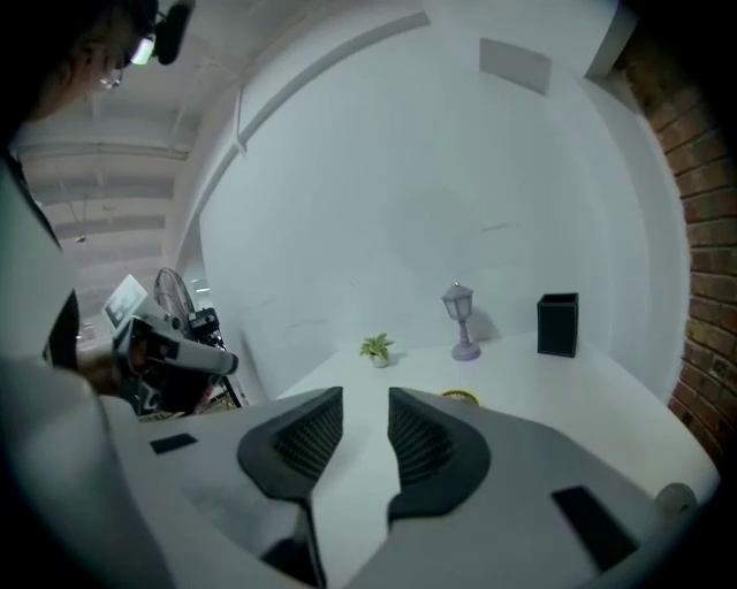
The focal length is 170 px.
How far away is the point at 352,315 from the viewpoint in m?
0.63

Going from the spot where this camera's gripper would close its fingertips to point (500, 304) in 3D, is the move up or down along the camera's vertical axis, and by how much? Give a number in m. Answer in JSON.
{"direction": "up", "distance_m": 0.034}

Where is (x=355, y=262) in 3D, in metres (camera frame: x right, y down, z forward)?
(-0.045, -0.118, 0.586)

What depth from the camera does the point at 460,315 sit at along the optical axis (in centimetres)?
38.5

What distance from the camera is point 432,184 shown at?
17.06 inches

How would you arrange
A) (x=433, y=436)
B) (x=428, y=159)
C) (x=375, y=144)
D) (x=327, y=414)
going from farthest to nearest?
(x=375, y=144) > (x=428, y=159) > (x=327, y=414) > (x=433, y=436)

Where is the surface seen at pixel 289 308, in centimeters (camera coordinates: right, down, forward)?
(-36.8, 5.4, 77.2)

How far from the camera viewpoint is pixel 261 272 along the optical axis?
818 mm

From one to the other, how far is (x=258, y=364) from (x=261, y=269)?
0.67 m

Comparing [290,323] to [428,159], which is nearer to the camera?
[428,159]

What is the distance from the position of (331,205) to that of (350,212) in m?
0.09

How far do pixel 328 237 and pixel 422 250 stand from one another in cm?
33.6

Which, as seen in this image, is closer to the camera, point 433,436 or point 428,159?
point 433,436

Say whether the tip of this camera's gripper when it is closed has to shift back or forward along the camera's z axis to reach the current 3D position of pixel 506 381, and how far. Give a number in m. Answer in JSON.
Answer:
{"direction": "forward", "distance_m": 0.162}

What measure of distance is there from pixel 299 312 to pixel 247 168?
0.92 meters

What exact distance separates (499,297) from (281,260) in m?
0.84

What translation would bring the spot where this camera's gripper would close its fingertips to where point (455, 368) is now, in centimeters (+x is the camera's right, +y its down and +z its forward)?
(21.4, 11.7, 26.6)

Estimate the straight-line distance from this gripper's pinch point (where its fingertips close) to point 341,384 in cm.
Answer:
38.8

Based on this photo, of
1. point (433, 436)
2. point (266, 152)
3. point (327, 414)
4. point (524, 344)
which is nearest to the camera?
point (433, 436)

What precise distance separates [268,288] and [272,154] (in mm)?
685

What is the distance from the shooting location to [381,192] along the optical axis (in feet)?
1.64

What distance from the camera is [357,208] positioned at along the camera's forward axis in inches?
21.34

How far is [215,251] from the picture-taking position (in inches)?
41.64

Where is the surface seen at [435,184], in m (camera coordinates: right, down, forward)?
(0.193, -0.323, 0.429)

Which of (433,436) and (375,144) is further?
(375,144)

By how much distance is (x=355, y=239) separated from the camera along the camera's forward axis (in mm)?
569

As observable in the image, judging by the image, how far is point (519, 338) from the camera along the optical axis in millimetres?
382
